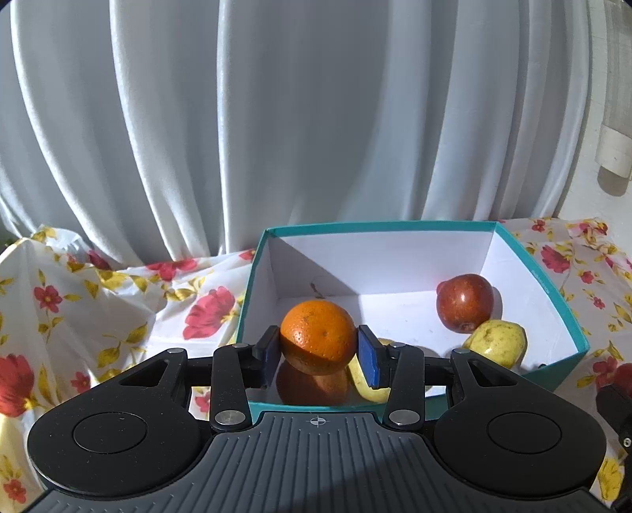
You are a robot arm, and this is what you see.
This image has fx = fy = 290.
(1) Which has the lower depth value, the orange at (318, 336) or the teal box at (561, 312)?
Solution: The orange
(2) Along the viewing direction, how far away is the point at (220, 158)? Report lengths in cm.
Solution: 35.4 centimetres
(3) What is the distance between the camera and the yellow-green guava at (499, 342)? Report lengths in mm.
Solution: 241 millimetres
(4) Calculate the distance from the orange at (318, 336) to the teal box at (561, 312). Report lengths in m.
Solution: 0.241 metres
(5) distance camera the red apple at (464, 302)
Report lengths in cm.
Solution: 28.4 centimetres
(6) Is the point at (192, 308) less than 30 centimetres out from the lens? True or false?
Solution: False
